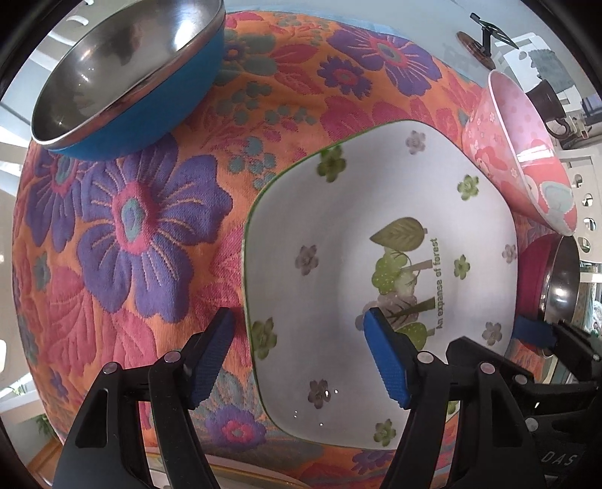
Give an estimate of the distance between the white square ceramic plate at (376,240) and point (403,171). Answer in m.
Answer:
0.047 m
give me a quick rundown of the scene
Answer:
A white plate with a leafy tree print and small flowers sits on a bright floral cloth, with black gripper fingers reaching over it. Around it are a blue bowl with a shiny metal inside, a pink patterned cup and a dark red container with a metallic interior.
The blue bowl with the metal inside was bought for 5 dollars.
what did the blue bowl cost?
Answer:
5 dollars
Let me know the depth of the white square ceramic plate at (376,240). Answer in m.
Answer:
0.132 m
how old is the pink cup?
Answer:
Can't tell the cup's age from a photo.
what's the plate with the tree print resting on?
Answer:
the floral cloth
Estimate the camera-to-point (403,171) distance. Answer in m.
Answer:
0.126 m
